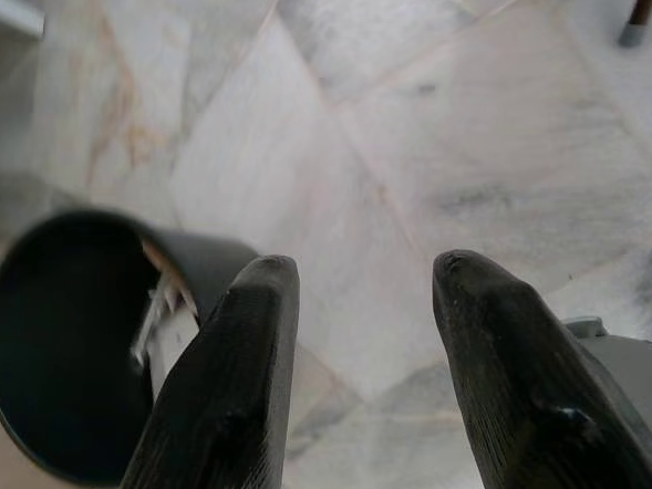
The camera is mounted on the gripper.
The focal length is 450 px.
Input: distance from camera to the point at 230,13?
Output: Approximately 28.3 inches
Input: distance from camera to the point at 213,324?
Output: Approximately 2.7 inches
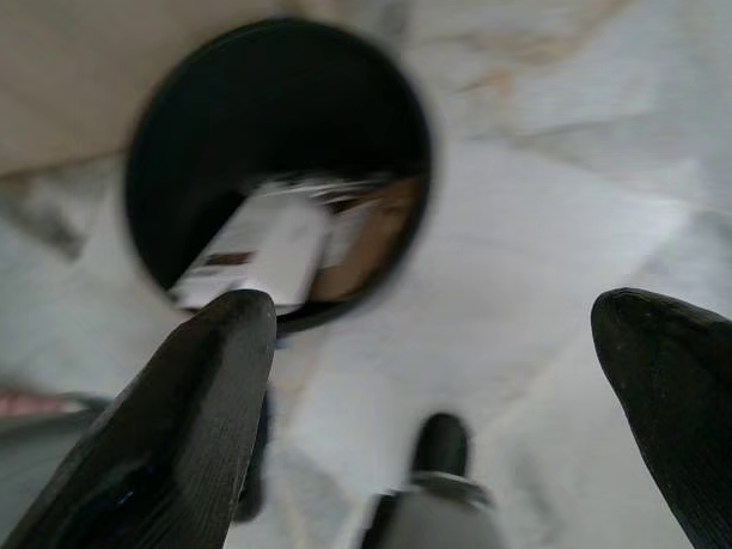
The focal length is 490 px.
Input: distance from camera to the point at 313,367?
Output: Approximately 26.2 inches
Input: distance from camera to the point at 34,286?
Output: Approximately 32.8 inches
